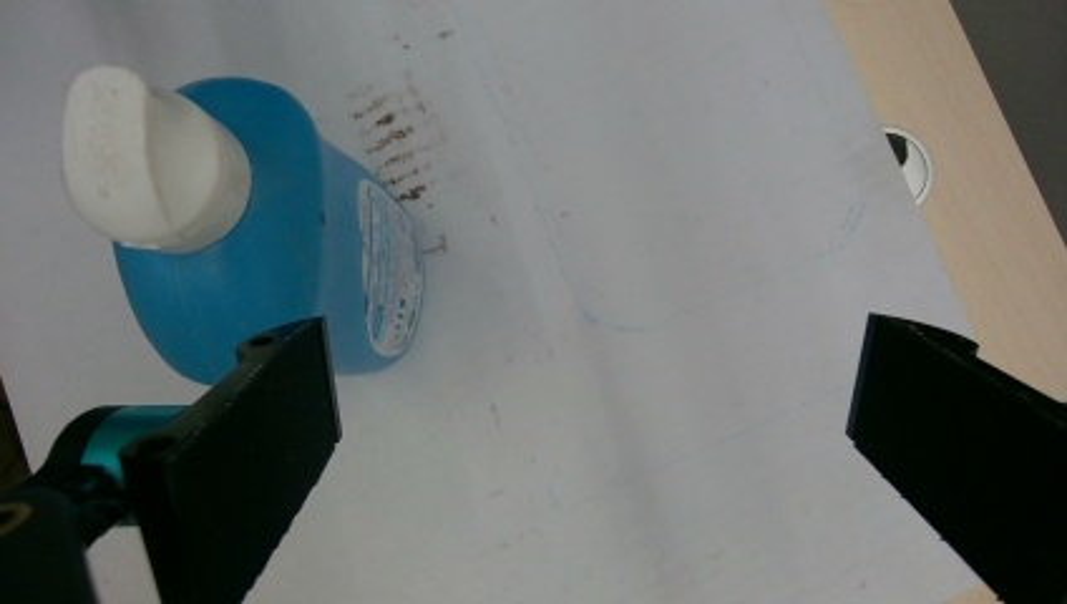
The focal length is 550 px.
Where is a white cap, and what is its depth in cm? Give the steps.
Pixel: (157, 174)
Opposite edges: (115, 236), (182, 96)
Size in pixels = √((182 − 115)² + (236 − 96)²) = 155 px
Physical size ≈ 3.2 cm
Distance = focal length × physical size / size in pixels = 550 × 3.2 / 155 = 11.4 cm
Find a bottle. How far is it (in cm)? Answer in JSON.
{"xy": [257, 227], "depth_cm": 12.8}
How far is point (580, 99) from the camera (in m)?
0.31
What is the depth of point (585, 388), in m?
0.29
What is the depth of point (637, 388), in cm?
29.5
